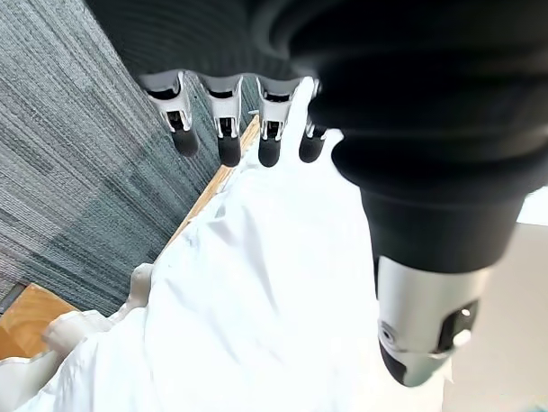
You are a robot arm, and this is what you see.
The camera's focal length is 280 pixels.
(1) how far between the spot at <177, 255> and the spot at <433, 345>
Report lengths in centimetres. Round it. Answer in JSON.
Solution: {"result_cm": 36}
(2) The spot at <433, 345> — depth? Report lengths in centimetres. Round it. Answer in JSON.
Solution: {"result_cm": 8}
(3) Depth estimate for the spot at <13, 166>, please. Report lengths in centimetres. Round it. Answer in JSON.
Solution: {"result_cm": 54}
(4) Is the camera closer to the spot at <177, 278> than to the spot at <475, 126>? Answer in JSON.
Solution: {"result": false}
